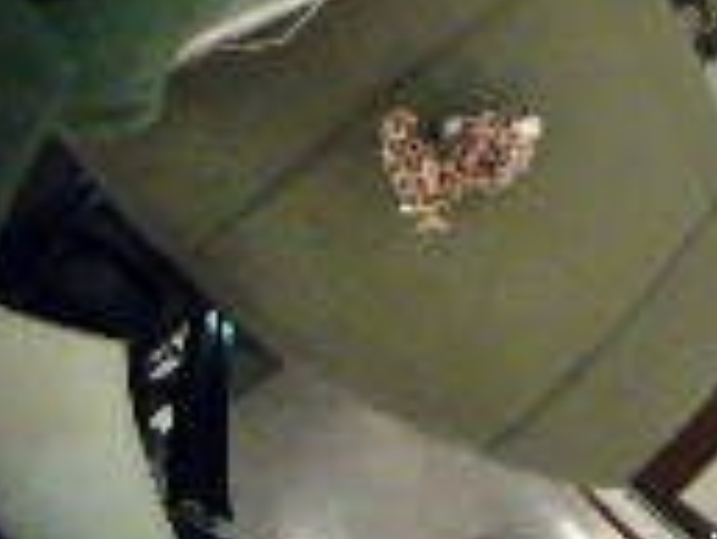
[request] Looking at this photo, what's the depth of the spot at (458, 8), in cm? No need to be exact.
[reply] 40 cm
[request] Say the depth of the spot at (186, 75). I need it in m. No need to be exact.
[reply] 0.43 m
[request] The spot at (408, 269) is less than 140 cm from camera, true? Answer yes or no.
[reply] Yes
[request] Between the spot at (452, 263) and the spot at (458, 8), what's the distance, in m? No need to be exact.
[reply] 0.33 m
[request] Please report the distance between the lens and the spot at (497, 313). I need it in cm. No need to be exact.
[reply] 63 cm
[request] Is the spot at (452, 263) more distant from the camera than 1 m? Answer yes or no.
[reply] No
